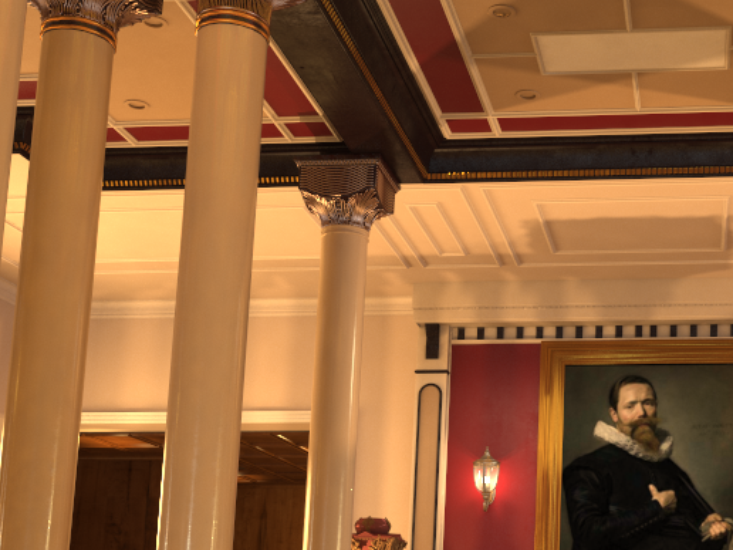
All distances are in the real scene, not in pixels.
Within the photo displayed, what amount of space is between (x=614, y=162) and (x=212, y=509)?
16.4ft

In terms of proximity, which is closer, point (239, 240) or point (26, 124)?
point (239, 240)

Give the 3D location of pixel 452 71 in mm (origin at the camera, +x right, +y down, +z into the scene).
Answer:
(599, -1403, 8941)

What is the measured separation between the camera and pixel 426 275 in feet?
45.9

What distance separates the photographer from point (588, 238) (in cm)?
1243

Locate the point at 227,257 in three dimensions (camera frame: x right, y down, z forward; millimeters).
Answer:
(-661, -69, 6352)

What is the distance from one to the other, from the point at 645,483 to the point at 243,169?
821cm

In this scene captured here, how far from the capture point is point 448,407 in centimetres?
1417

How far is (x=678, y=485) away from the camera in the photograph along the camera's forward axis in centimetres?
1320

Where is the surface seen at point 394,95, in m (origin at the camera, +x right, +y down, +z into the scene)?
(0.20, -1.24, 9.07)

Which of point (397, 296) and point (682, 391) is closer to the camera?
point (682, 391)

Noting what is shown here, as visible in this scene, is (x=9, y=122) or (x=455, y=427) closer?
(x=9, y=122)

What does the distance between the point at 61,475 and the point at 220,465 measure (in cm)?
81

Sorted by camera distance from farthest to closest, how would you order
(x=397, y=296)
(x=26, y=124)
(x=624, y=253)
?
(x=397, y=296) > (x=624, y=253) > (x=26, y=124)

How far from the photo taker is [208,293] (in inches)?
247

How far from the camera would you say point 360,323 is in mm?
9595

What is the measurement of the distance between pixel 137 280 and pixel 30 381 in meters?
8.60

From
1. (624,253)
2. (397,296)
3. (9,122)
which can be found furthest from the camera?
(397,296)

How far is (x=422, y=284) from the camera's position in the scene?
562 inches

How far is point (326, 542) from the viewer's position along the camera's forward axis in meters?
9.02

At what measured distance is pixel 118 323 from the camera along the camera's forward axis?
15812 millimetres

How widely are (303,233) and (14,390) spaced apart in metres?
6.67

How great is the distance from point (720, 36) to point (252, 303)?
839cm
